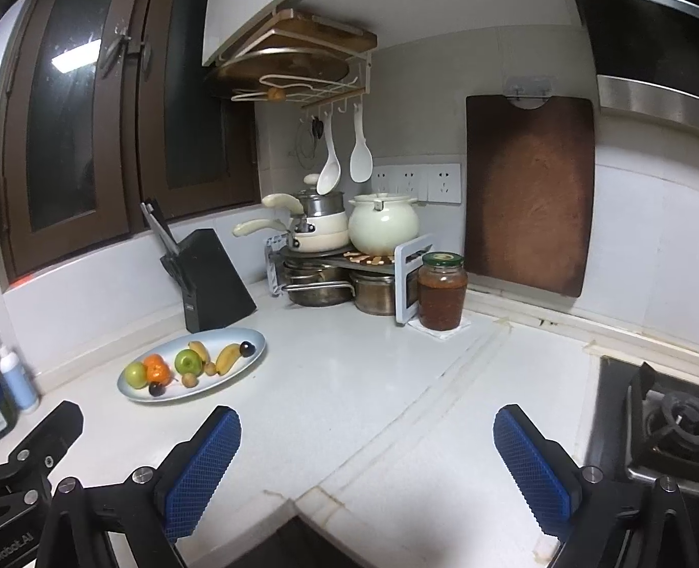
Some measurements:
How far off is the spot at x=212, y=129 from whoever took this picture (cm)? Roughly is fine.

75 cm

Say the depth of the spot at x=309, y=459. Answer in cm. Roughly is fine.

33 cm

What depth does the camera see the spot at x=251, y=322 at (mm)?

725 mm

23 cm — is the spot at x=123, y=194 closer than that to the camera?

no

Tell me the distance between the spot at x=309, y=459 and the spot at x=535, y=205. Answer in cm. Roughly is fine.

57 cm

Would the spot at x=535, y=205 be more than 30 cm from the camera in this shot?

yes

